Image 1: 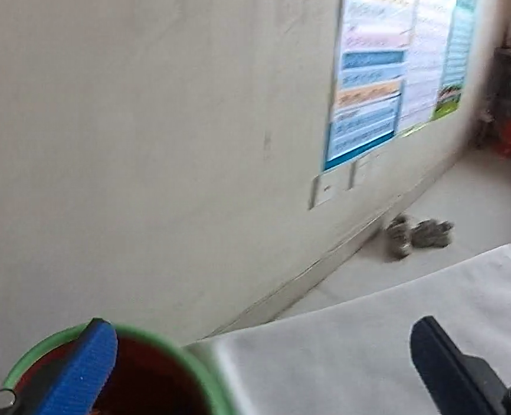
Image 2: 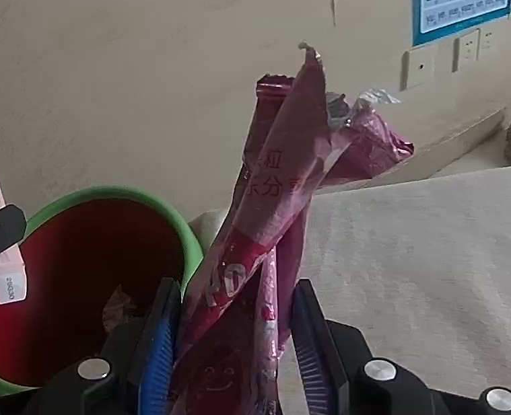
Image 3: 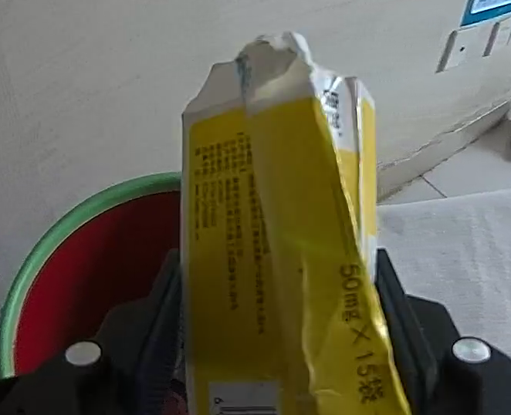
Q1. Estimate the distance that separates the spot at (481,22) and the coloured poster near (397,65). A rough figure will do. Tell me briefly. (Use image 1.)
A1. Around 1.06 meters.

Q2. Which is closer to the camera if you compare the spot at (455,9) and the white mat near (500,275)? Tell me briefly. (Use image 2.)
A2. The white mat near (500,275), by the look of it.

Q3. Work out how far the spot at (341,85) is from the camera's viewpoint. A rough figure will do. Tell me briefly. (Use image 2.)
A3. Roughly 0.70 meters.

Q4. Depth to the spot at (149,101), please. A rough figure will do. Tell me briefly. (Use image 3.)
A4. Around 0.47 meters.

